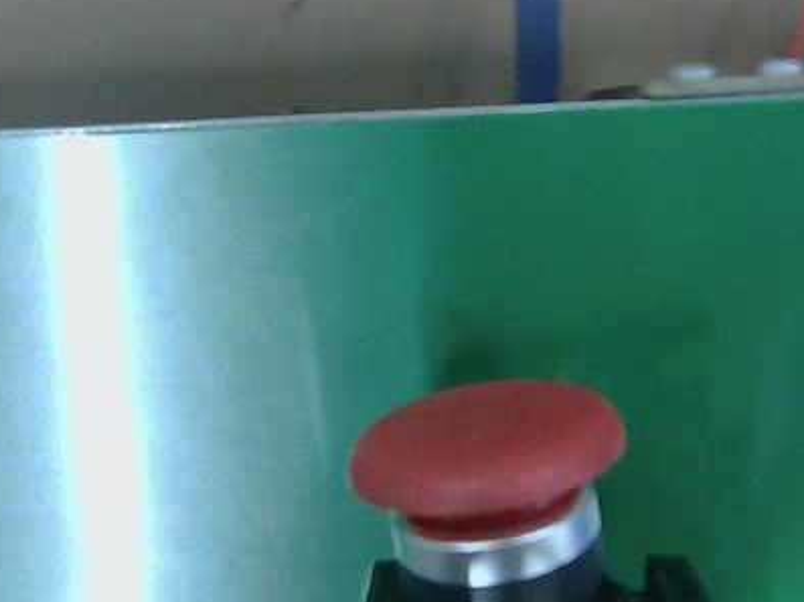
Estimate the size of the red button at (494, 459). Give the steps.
Actual size ~ 4.0 cm
Opposite edges: (350, 470), (621, 451)
Size in pixels = sqrt((621 - 350)**2 + (470 - 451)**2) = 272 px
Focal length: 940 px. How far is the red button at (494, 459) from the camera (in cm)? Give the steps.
Distance = focal length * actual size / size in pixels = 940 * 4.0 / 272 = 13.8 cm
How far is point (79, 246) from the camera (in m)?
0.16
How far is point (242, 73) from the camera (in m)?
0.22
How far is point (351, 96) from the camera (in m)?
0.22
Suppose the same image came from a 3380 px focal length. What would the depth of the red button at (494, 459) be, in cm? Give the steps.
Distance = focal length * actual size / size in pixels = 3380 * 4.0 / 272 = 49.7 cm
